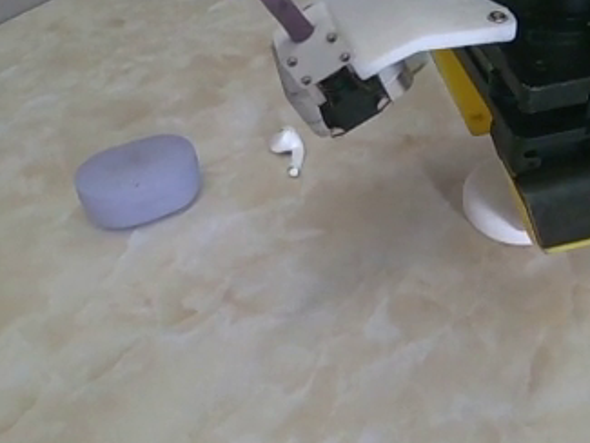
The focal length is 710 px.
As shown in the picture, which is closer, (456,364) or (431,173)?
(456,364)

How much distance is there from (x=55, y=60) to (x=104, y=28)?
51 mm

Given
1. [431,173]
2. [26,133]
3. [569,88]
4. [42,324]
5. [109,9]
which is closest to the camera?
[569,88]

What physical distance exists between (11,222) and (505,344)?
0.807 ft

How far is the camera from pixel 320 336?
0.292m

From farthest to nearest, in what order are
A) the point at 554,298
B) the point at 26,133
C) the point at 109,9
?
the point at 109,9 > the point at 26,133 > the point at 554,298

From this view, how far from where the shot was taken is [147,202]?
34.3 centimetres

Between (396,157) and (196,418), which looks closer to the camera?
(196,418)

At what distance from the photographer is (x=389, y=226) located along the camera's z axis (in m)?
0.334

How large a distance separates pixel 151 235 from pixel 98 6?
0.277 meters

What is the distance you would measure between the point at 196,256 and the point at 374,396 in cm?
11.0

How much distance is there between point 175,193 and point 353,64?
0.150 metres

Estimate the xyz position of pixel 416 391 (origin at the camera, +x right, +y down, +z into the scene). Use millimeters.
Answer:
(45, 63, 269)

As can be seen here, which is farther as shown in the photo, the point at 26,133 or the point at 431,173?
the point at 26,133

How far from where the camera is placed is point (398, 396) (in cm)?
26.8

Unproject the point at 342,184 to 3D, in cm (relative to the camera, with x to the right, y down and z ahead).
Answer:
(2.4, -1.9, 36.1)

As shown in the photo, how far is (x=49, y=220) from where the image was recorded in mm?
364

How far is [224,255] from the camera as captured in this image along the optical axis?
33.3cm

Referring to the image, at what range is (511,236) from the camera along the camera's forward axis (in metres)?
0.314

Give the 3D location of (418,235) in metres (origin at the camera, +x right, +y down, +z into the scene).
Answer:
(0.057, 0.006, 0.328)

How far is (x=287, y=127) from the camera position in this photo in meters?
0.380

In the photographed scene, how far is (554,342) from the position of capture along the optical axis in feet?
0.908

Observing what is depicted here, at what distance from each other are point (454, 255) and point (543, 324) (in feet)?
0.166
